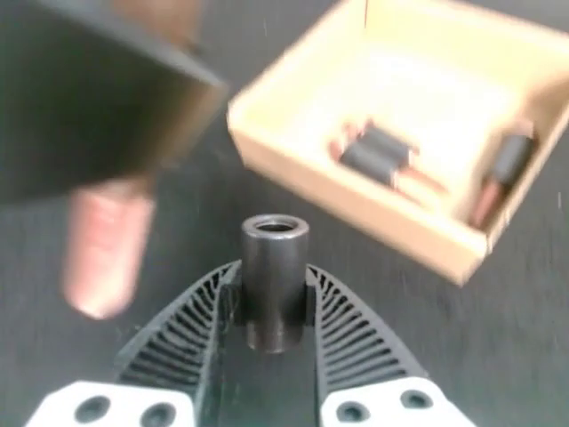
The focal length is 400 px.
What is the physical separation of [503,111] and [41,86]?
276 mm

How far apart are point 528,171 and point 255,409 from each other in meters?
0.19

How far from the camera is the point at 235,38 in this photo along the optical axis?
1.158 ft

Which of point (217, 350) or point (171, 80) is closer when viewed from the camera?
point (171, 80)

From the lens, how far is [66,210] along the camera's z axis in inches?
10.96

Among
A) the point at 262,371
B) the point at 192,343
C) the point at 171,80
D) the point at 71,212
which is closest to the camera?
the point at 171,80

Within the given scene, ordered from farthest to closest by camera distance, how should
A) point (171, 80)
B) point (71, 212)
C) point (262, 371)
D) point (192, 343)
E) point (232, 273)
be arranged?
point (71, 212)
point (262, 371)
point (232, 273)
point (192, 343)
point (171, 80)

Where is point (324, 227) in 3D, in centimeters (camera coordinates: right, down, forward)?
(2.7, 1.2, 24.5)

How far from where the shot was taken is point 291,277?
118 millimetres

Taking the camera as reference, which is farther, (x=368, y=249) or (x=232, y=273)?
(x=368, y=249)

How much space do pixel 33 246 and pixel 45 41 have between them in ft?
0.83

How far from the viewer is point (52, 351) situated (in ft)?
0.74

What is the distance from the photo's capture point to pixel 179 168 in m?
0.28

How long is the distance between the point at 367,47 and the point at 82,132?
0.29 metres

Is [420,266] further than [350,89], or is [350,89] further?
[350,89]

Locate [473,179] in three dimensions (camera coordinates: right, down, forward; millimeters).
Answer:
(115, -17, 240)

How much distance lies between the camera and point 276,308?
119 mm

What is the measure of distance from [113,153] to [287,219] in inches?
2.61

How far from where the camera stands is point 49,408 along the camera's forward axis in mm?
71

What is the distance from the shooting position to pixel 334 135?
0.902 ft

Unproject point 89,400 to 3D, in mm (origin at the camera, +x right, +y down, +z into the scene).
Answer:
(-35, 35, 74)

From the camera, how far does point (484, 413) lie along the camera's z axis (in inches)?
7.21

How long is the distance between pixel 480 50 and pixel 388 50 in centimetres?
7.0
